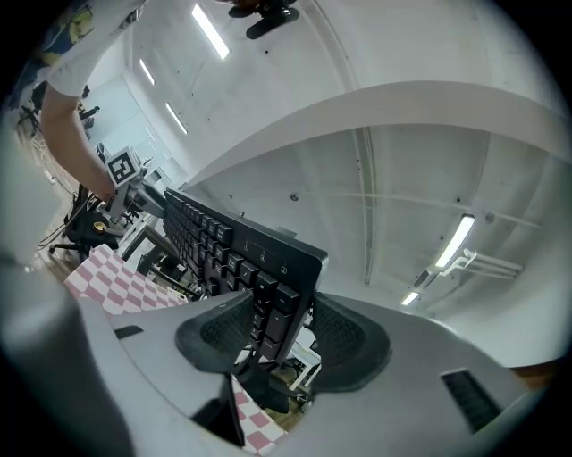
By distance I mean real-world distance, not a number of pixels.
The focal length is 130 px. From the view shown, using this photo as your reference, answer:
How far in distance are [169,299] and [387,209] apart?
3.329 m

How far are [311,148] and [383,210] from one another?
1897 millimetres

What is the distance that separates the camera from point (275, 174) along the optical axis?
3589mm

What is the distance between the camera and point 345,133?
1.830 m

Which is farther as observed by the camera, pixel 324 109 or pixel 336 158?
pixel 336 158

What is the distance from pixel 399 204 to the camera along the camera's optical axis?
2.025m

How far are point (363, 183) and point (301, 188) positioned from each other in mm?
1582

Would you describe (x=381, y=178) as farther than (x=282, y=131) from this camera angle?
Yes

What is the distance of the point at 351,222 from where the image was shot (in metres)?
3.212

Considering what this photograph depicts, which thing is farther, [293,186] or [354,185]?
[293,186]

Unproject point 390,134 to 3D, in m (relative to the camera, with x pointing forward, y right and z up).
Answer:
(1.370, 1.460, 1.285)

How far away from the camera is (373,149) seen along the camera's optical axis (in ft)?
5.475

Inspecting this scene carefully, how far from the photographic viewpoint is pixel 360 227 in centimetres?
312.0

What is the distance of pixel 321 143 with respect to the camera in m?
2.220

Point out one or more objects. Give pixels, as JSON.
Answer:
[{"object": "keyboard", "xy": [233, 250]}]

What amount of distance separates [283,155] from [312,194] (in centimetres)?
116.5

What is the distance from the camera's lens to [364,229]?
3091 millimetres

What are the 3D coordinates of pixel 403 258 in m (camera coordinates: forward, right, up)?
(2.829, 3.113, -0.825)
